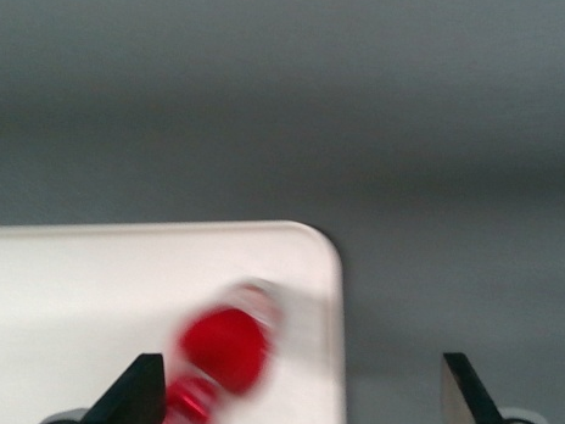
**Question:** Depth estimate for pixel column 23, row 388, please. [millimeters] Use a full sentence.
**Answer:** The photo places pixel column 23, row 388 at a depth of 346 millimetres.

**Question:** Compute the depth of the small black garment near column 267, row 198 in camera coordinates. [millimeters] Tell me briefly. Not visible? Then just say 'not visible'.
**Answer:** not visible

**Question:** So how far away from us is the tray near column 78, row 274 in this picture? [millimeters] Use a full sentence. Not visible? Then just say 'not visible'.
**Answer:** The distance from the camera to the tray near column 78, row 274 is 349 millimetres.

